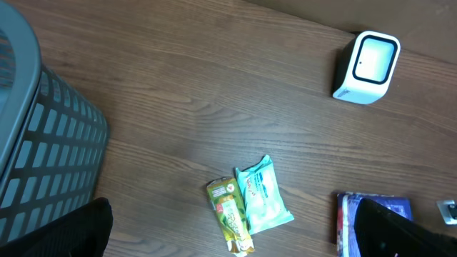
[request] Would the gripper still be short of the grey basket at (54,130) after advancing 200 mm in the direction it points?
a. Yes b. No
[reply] b
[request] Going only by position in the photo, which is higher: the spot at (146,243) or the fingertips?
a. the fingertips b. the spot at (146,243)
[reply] a
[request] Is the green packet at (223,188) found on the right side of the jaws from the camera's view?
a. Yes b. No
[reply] b
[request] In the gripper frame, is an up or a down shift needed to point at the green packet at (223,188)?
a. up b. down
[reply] b
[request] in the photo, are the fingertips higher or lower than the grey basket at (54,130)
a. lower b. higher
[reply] a
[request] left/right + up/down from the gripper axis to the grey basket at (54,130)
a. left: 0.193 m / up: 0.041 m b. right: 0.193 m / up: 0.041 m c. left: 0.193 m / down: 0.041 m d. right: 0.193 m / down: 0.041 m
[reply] c
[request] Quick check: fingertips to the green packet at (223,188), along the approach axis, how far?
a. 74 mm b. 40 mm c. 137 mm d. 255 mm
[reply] d
